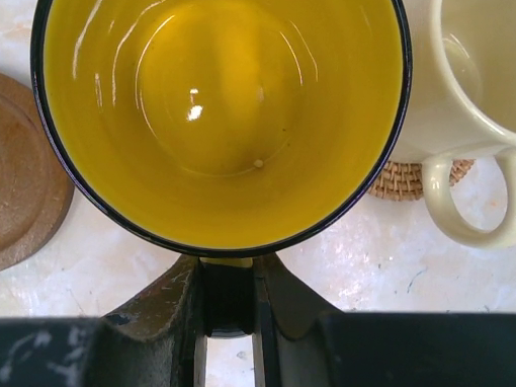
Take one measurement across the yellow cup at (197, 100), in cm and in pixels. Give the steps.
Actual size ~ 8.5 cm
Edges: (36, 100), (406, 100)
Size in the image = 406 - 36 = 370 px
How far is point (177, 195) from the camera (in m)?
0.114
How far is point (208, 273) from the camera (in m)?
0.108
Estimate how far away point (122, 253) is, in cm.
21.6
